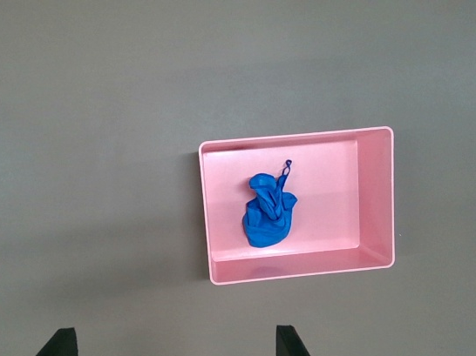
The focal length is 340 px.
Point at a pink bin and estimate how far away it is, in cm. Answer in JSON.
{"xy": [339, 180], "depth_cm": 65.6}
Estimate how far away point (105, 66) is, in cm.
61.2
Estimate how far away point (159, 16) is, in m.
0.602
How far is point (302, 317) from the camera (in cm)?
69.5
